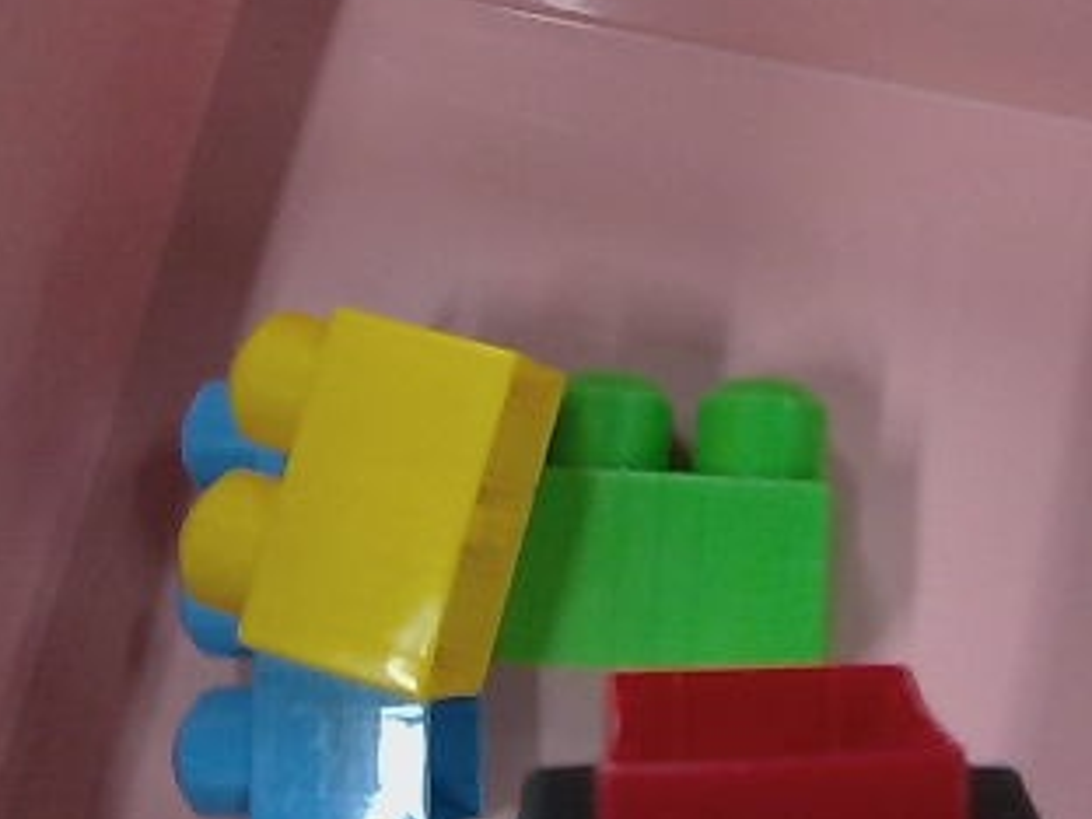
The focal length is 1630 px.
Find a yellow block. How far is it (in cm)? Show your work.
Position in the image: (358, 568)
Opposite edges: (318, 667), (409, 325)
Span in pixels = √((409 - 318)² + (667 - 325)²) = 354 px
True span ≈ 6.2 cm
Depth = focal length × true span / span in pixels = 1630 × 6.2 / 354 = 28.5 cm
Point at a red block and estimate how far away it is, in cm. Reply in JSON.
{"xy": [778, 806], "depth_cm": 14.0}
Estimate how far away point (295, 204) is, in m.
0.38
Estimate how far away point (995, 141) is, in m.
0.35
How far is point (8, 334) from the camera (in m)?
0.34
